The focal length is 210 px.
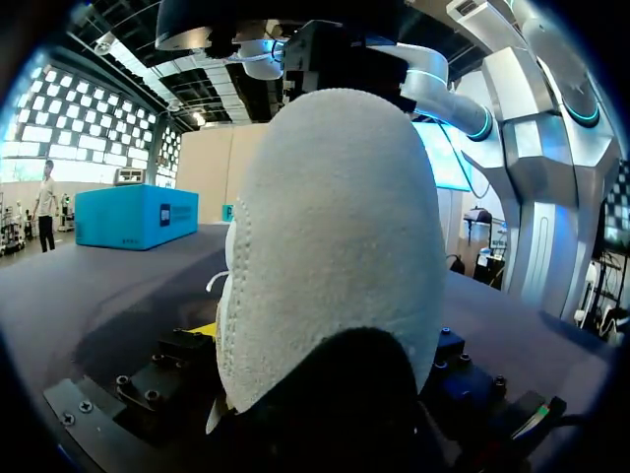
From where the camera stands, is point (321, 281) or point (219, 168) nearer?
point (321, 281)

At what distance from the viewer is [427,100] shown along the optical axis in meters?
0.342

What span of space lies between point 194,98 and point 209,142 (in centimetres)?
379.9

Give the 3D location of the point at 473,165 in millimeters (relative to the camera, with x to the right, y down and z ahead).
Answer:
(511, -243, 484)

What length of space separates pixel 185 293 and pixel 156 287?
0.148 feet

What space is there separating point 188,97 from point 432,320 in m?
6.517

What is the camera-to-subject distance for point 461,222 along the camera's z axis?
244.7cm

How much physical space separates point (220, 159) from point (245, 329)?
2.663 metres

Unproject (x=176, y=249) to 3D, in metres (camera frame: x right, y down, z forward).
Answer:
(-0.296, 0.019, 0.380)

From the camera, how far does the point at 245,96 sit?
170.55 inches

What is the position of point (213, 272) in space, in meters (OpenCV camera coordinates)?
(-0.147, 0.046, 0.277)

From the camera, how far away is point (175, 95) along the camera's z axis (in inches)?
139.82

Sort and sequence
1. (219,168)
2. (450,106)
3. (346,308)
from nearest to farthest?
(346,308) → (450,106) → (219,168)

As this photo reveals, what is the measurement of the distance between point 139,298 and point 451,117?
69.6 centimetres

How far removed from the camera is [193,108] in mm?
4413

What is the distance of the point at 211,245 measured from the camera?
0.459 m

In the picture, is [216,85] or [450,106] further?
[216,85]

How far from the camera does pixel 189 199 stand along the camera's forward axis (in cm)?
58.1

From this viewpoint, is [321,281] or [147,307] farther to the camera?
[147,307]

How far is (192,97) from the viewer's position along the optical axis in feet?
12.958

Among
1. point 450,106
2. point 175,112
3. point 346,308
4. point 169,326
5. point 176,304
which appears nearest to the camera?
point 346,308

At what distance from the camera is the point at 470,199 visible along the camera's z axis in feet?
7.821

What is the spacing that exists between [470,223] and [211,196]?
3430 mm
